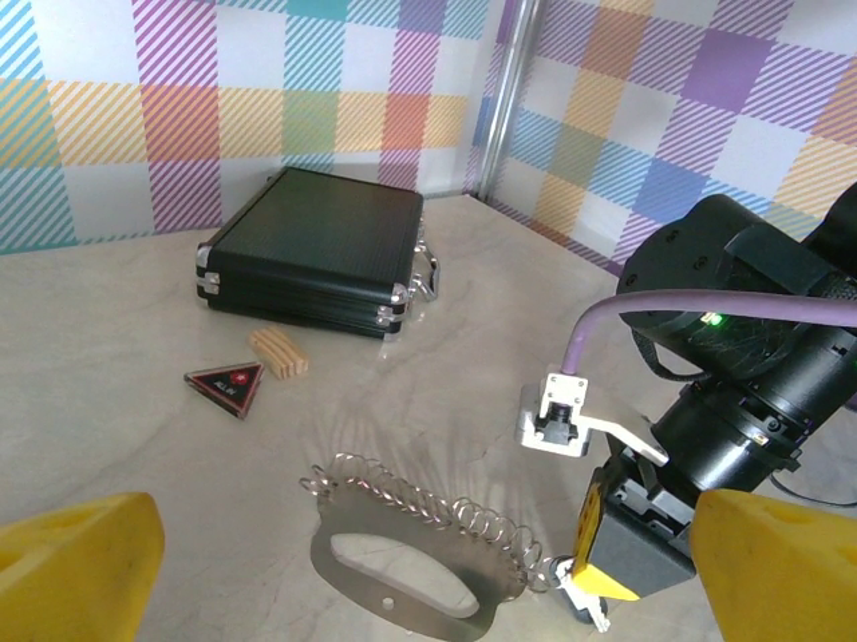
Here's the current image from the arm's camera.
**How far to go forward till I'm level with the red triangular tag? Reply in plain English.**
Approx. 29.9 centimetres.

**Is the small wooden block less than 30 centimetres away from the gripper tips or not?**
No

**I'm aiming for the red triangular tag: left or right from here? Reply in plain English.**
For the red triangular tag, it's left.

